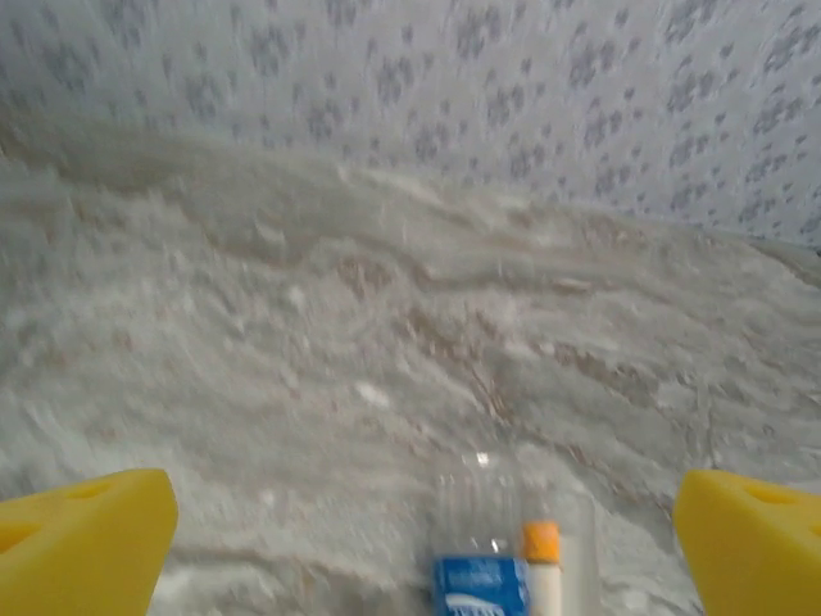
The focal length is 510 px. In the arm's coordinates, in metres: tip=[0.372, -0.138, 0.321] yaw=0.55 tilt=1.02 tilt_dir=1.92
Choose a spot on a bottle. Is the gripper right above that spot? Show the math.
Bottle: at (480, 567)
Where the gripper would land: (285, 580)
Gap right in the picture ≈ 0.120 m
Gap up in the picture ≈ 0.008 m
Picture right, in the arm's axes = (cos(yaw), sin(yaw)) = (cos(0.55), sin(0.55)) = (0.853, 0.523)
Picture up, in the arm's axes = (-sin(yaw), cos(yaw)) = (-0.523, 0.853)
Move = gap right · picture right + gap up · picture up = 0.120 · (0.853, 0.523) + 0.008 · (-0.523, 0.853) = (0.098, 0.070) m
Target = tip + move = (0.372, -0.138) + (0.098, 0.070) = (0.470, -0.068) m
Length of the move = √(0.098² + 0.070²) = 0.120 m
Lined up (within 0.02 m)? 0.120 ≥ 0.02, so no
